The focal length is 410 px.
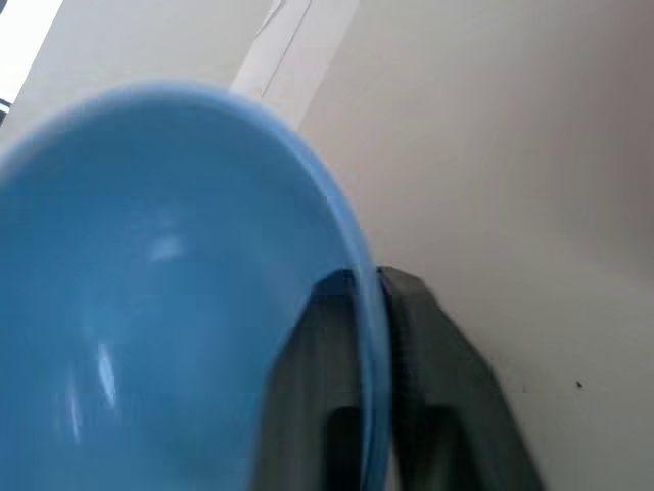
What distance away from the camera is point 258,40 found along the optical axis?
205 millimetres

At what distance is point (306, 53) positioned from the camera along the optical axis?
18.1cm

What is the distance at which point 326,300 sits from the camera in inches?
2.79

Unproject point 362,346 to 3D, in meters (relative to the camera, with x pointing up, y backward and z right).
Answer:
(-0.015, -0.063, 0.005)

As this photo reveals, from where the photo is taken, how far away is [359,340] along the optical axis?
63mm

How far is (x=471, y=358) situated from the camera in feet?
0.211

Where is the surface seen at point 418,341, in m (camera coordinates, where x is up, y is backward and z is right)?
(-0.015, -0.065, 0.015)

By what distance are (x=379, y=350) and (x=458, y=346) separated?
0.048 feet

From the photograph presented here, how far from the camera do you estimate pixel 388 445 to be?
0.068m

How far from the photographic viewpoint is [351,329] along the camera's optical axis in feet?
0.212

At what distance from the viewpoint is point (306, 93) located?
0.171 metres

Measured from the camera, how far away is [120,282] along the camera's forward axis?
13.8cm

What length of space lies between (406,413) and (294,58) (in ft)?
0.551

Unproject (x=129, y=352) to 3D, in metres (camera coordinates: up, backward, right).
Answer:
(-0.036, -0.137, -0.068)
